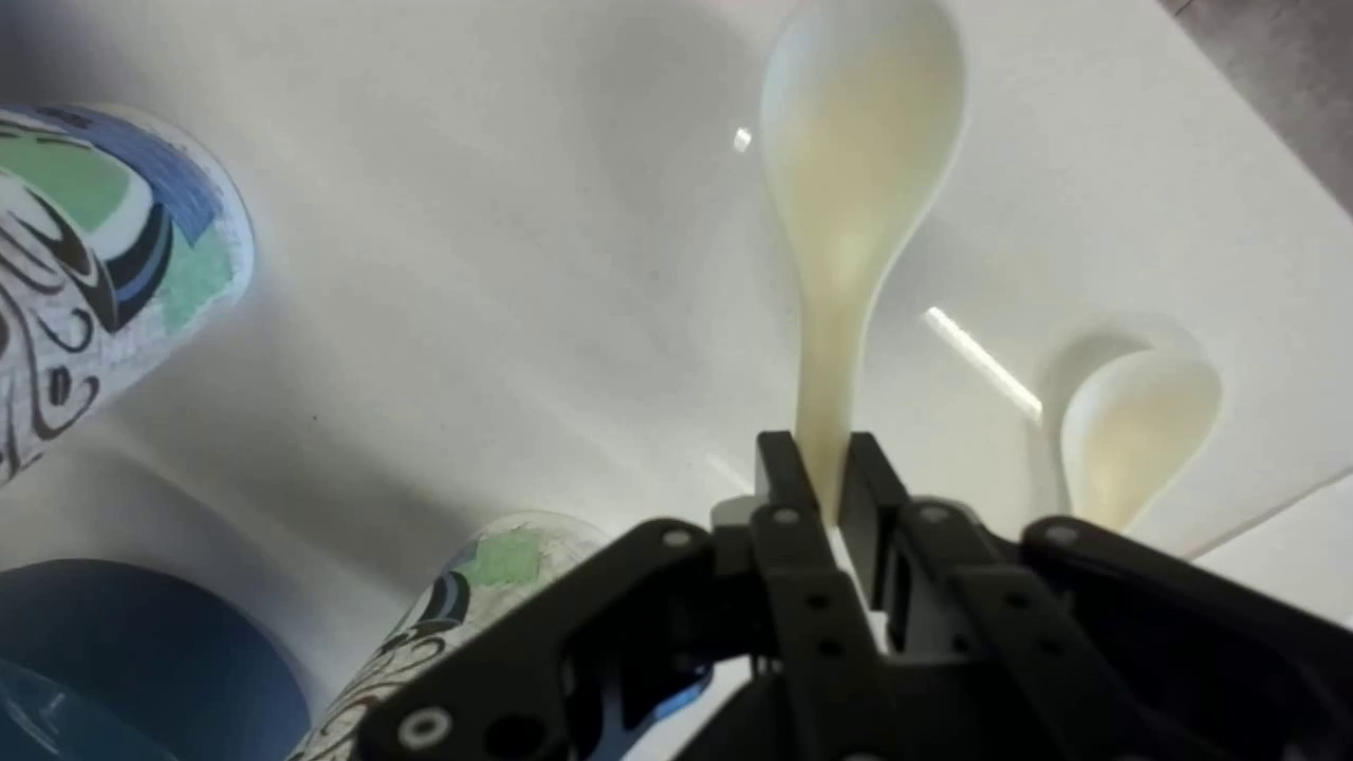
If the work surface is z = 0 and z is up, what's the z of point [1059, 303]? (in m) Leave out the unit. 0.000
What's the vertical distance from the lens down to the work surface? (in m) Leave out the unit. 0.189
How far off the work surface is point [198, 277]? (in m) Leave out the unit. 0.026
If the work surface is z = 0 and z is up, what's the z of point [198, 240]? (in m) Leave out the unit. 0.023
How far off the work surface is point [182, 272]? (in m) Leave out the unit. 0.032
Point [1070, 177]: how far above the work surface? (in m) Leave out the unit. 0.000
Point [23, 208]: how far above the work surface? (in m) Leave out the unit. 0.063
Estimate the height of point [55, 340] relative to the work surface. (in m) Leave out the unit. 0.072
